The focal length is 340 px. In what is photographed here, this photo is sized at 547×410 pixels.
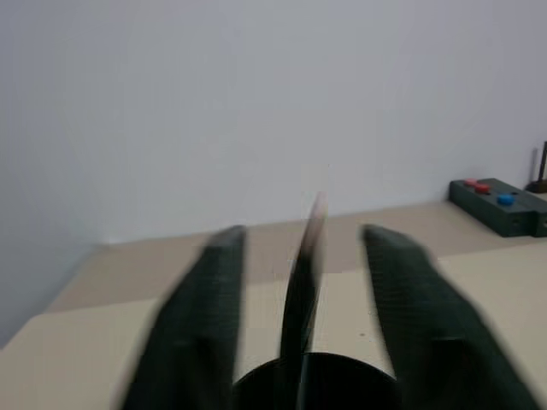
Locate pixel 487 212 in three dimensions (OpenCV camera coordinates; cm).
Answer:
(33.7, 0.6, 52.7)

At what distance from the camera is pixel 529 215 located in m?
0.485

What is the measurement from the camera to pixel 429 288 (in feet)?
0.225

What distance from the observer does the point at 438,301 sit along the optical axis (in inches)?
2.59

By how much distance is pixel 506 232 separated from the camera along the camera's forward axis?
19.35 inches

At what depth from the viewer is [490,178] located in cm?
62.6

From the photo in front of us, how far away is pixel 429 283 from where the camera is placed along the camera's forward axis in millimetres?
70

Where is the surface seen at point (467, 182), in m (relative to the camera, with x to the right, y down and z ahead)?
(0.350, -0.047, 0.607)

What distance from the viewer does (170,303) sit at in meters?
0.068

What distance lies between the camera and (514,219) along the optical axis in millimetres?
490

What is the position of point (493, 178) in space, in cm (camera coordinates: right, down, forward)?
(41.1, -5.7, 62.5)

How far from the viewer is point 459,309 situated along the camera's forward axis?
2.55 inches
